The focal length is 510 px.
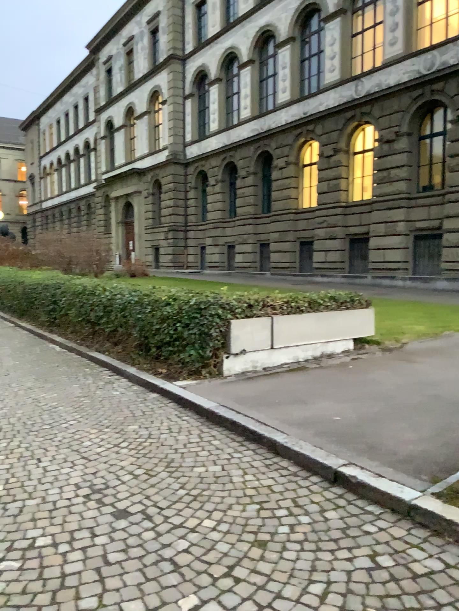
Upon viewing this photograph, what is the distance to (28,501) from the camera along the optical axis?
321 centimetres

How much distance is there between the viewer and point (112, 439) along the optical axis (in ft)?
14.1

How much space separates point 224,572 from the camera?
2467 millimetres

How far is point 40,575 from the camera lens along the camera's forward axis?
2.45 metres

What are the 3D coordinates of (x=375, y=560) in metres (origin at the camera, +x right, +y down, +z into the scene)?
(0.74, 1.33, 2.56)

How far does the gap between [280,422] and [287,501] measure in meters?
1.20

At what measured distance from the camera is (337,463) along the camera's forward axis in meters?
3.55

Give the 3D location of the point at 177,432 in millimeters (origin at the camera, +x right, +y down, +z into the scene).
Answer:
(-463, 1197, 4535)

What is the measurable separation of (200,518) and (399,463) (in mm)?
1449

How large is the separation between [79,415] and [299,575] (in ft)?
10.1

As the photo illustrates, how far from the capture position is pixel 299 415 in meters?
4.58

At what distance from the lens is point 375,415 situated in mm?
4484

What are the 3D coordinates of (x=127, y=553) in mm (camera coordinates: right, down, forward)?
(-530, 1329, 2633)

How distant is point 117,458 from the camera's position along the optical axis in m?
3.90

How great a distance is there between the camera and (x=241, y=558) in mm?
2586
